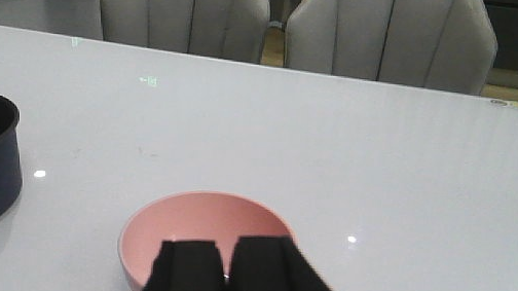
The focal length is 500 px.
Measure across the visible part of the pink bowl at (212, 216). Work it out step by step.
Physical span ≈ 13.1 cm
Opposite edges: (119, 252), (279, 217)
Span in the image = √((279 - 119)² + (252 - 217)²) = 164 px
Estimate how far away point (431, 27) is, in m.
1.218
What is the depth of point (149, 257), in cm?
41.1
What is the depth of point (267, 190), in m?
0.563
